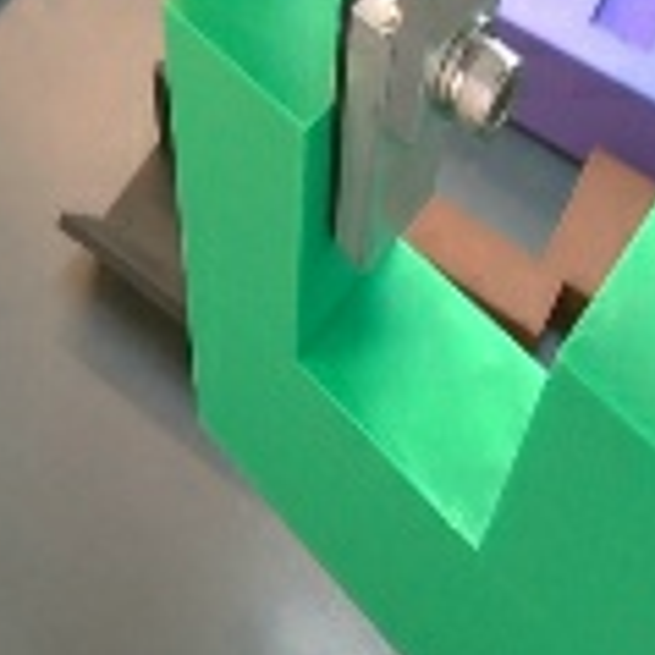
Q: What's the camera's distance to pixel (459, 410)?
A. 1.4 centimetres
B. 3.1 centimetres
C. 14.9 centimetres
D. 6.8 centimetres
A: C
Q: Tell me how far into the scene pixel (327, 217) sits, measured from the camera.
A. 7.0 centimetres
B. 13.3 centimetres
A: B
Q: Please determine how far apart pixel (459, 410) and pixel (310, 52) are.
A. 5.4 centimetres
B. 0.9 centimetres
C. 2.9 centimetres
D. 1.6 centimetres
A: A
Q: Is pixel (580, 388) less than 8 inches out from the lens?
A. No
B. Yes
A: B
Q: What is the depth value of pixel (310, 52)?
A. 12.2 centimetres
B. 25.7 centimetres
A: A
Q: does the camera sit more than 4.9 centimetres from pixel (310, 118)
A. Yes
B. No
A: A
